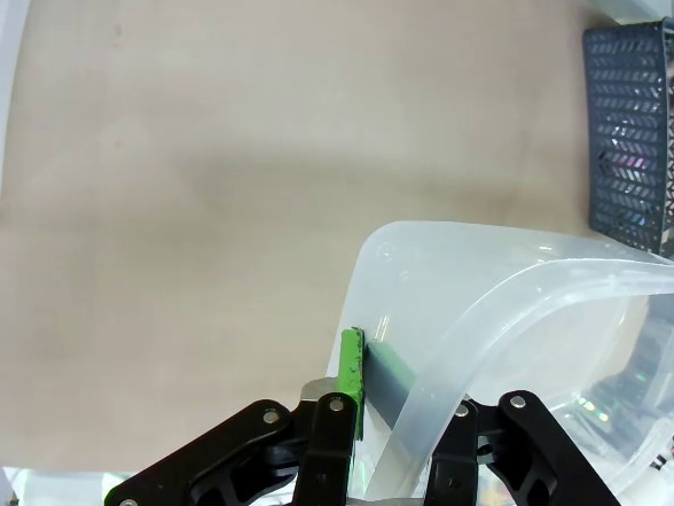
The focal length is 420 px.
### How far into the scene is point (100, 349), counting from the camera? Roughly is fine.
roughly 33 centimeters

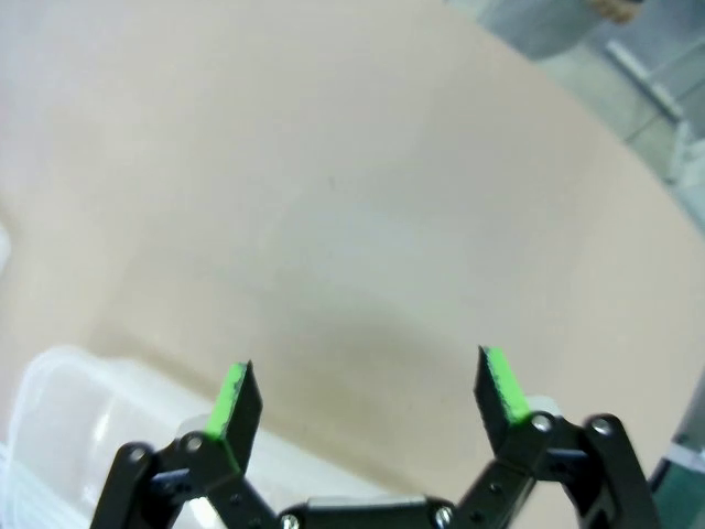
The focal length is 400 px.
### How far into the scene is point (468, 271), counting from the camera? Roughly is fine.
roughly 31 centimeters

